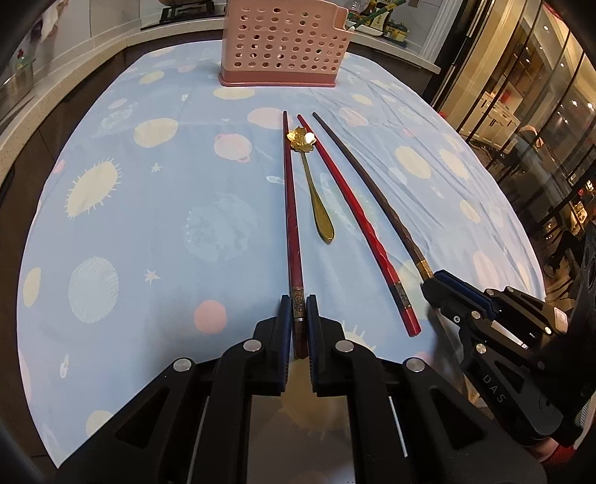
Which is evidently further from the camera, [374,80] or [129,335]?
[374,80]

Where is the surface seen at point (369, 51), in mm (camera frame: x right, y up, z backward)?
(285, 769, -654)

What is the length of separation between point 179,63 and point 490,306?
0.548 meters

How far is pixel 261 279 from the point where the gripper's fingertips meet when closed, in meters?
0.026

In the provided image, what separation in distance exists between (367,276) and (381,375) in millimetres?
95

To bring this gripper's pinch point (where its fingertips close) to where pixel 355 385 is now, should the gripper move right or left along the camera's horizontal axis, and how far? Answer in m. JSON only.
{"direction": "right", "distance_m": 0.017}

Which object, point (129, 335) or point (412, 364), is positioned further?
point (129, 335)

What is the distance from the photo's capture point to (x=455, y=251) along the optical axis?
0.182m

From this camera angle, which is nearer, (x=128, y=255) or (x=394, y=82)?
(x=128, y=255)

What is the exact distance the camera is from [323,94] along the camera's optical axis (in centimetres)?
28.4

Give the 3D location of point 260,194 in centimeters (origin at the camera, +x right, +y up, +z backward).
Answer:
(-2.9, 3.6, -16.6)

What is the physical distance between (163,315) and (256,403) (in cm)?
7.1

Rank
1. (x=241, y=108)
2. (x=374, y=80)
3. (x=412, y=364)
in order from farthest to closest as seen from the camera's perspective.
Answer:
(x=374, y=80) → (x=241, y=108) → (x=412, y=364)

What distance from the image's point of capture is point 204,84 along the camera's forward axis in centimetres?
24.5

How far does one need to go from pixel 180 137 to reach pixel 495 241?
14.87 inches

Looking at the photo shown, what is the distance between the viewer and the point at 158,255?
0.417ft

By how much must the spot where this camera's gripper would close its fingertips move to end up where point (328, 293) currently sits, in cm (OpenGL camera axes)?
(1.9, 0.3, -0.8)

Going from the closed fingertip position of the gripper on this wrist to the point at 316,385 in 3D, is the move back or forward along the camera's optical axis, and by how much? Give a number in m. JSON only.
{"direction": "back", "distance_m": 0.066}

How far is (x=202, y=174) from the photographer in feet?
0.541

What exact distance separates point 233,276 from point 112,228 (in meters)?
0.102

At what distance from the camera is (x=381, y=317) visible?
0.137 m

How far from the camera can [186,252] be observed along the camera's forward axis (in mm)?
132

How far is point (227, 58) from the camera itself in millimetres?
221

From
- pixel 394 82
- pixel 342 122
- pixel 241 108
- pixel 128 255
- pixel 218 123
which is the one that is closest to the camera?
pixel 128 255

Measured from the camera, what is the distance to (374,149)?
230 millimetres

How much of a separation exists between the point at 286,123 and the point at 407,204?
0.146 m

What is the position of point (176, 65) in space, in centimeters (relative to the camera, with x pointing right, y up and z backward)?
(-22.4, 32.4, -28.1)
